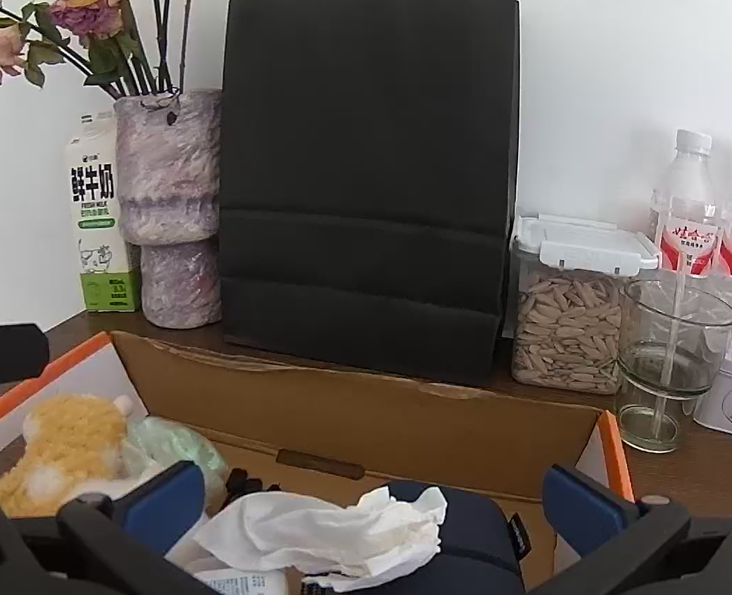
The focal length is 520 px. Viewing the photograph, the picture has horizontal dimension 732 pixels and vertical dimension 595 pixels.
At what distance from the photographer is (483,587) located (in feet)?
0.539

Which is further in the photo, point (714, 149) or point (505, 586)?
point (714, 149)

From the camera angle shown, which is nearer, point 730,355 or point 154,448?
point 154,448

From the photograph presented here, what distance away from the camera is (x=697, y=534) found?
70mm

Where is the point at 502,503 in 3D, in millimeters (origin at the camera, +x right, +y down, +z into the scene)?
(81, 121, 283)

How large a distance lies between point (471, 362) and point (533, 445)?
148 millimetres

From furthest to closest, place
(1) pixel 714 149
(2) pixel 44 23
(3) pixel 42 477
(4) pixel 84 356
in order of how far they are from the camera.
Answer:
(2) pixel 44 23, (1) pixel 714 149, (4) pixel 84 356, (3) pixel 42 477

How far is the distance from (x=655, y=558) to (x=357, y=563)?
0.369 feet

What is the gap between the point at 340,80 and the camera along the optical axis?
39.1 cm

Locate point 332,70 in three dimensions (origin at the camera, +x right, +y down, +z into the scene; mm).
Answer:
(-27, -184, 391)

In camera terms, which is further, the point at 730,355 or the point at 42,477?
the point at 730,355

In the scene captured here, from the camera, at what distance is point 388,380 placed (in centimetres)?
28.6

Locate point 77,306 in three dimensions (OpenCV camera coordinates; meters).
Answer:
(-0.456, 0.006, 0.733)

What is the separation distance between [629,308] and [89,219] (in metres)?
0.547

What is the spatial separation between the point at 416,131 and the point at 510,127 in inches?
2.82

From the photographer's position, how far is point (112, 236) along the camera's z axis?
0.539 meters

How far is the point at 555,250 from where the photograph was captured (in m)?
0.366

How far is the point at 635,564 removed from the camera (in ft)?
0.202

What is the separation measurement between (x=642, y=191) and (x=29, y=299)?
0.919 meters

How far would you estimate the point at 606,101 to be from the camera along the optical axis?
422mm

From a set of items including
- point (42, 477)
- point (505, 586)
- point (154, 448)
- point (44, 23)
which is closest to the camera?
point (505, 586)

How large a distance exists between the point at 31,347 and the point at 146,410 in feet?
0.711

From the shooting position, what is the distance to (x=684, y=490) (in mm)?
285
